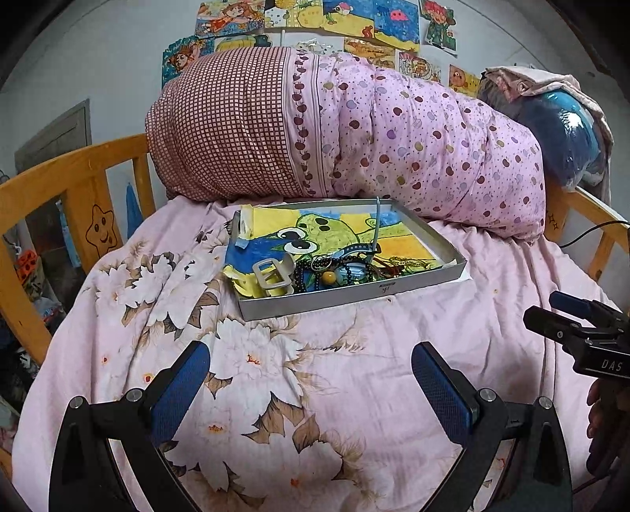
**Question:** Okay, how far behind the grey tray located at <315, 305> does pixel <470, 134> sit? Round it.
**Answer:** 10 cm

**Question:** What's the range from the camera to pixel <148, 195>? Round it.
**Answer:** 48 cm

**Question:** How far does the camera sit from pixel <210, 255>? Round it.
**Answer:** 37 cm

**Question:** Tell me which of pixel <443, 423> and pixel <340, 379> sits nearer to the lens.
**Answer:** pixel <443, 423>

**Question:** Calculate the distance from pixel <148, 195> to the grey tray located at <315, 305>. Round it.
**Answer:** 51 cm

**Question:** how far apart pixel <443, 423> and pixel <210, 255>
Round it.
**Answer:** 38 cm

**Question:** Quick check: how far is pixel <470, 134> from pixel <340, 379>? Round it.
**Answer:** 55 cm

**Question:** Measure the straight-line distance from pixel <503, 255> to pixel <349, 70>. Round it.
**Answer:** 51 cm

